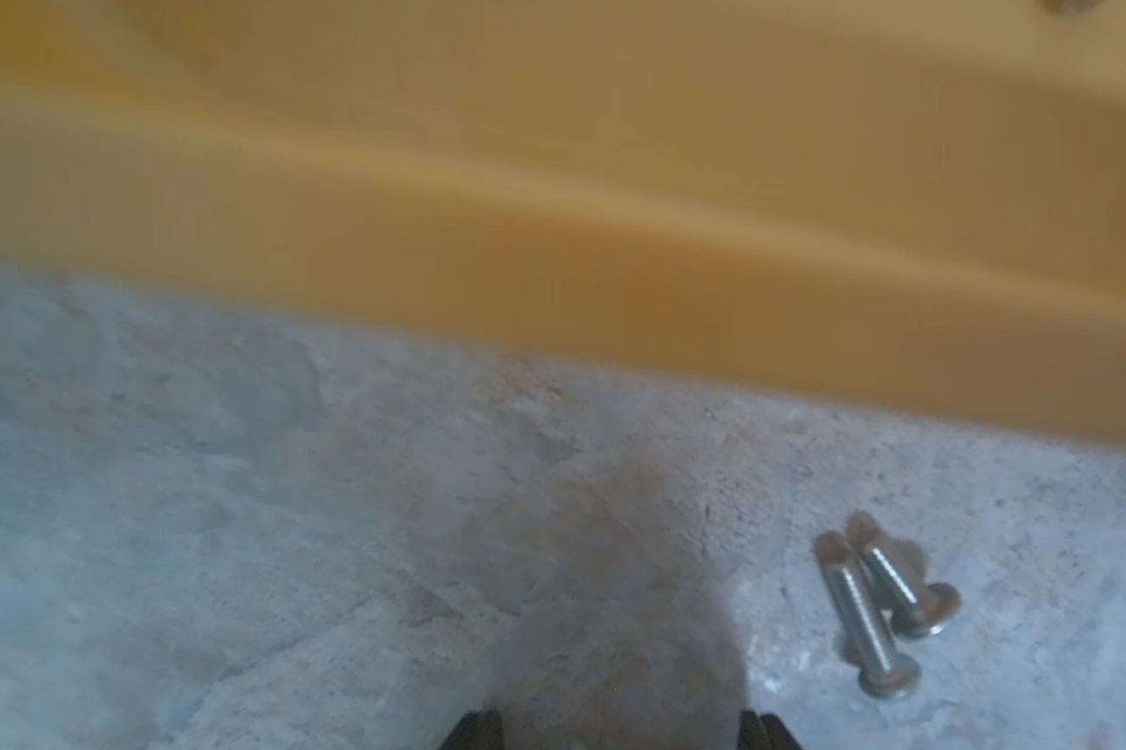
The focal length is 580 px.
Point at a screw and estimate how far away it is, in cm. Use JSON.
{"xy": [891, 673], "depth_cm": 9.6}
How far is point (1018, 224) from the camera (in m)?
0.084
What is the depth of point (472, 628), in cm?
8.9
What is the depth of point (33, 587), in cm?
8.3
